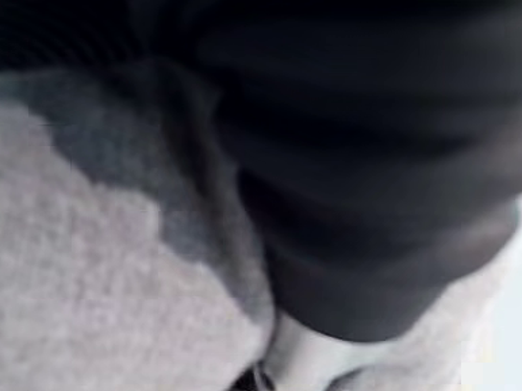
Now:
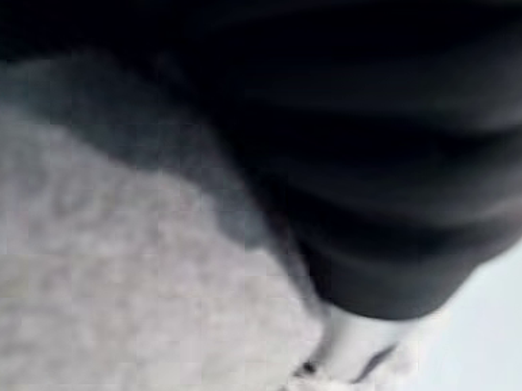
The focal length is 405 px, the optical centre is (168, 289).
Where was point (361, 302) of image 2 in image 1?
on the gripper
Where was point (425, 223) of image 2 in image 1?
on the gripper
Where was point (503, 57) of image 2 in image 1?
on the gripper
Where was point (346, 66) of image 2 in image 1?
on the gripper
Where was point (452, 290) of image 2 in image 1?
on the gripper
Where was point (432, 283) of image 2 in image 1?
on the gripper
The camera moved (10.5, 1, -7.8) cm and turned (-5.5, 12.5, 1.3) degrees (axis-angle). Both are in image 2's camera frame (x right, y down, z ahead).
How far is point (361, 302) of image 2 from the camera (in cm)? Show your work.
In image 1: it moves with the camera, so can't triangulate
Depth ≈ 7.7 cm
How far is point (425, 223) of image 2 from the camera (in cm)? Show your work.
In image 1: it moves with the camera, so can't triangulate
Depth ≈ 6.1 cm
